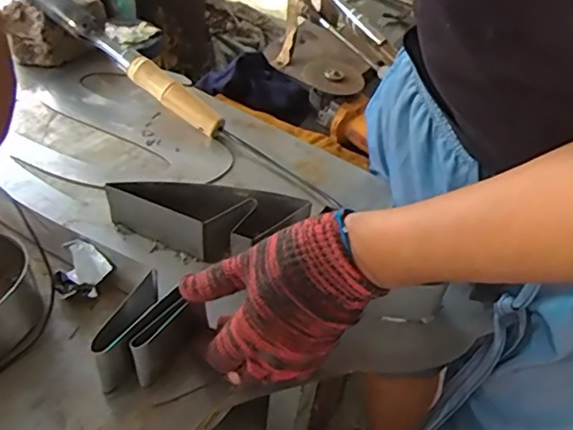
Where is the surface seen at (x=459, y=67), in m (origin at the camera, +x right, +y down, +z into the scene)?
(0.102, -0.087, 0.340)

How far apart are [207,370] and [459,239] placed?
222 mm

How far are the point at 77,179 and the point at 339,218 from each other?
0.31m

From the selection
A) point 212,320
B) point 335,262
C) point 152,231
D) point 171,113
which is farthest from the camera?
point 171,113

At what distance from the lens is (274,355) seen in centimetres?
39.7

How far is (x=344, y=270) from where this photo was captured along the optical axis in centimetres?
37.5

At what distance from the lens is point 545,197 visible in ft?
0.98

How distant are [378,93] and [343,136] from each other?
0.33 meters

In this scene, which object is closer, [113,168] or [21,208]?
[21,208]

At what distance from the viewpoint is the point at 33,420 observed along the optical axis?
0.40m

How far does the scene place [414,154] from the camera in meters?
0.51

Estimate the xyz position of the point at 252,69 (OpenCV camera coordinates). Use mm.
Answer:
(-60, -254, 1010)

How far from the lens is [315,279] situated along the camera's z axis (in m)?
0.38

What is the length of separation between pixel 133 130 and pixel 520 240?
457 mm

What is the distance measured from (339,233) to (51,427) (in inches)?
9.38

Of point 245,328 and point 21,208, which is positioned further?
point 21,208

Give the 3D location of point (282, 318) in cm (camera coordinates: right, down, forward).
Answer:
(-0.3, 7.0, 39.0)

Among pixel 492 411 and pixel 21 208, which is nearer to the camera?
pixel 21 208

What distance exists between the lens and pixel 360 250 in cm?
36.9

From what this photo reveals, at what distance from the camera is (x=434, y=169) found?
1.604 feet

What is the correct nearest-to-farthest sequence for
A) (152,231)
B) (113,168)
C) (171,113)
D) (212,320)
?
(212,320), (152,231), (113,168), (171,113)

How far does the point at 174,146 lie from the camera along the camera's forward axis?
24.42 inches

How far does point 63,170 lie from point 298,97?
0.48 meters
